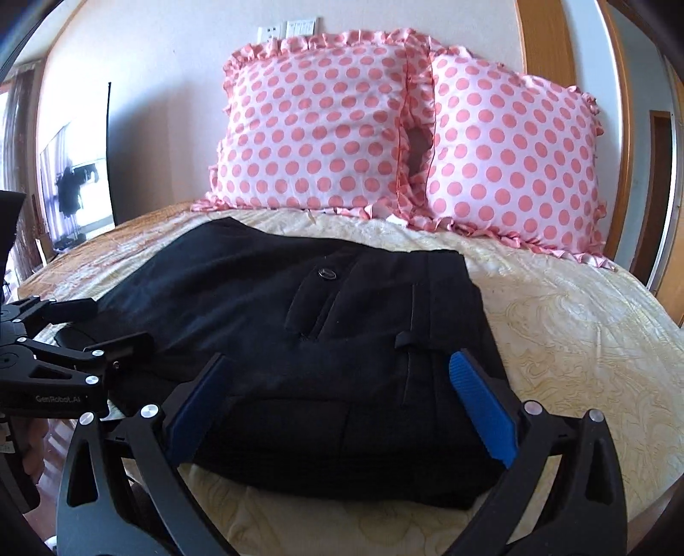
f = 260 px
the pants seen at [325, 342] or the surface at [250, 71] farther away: The surface at [250, 71]
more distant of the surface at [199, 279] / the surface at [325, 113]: The surface at [325, 113]
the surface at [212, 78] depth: 54.8 cm
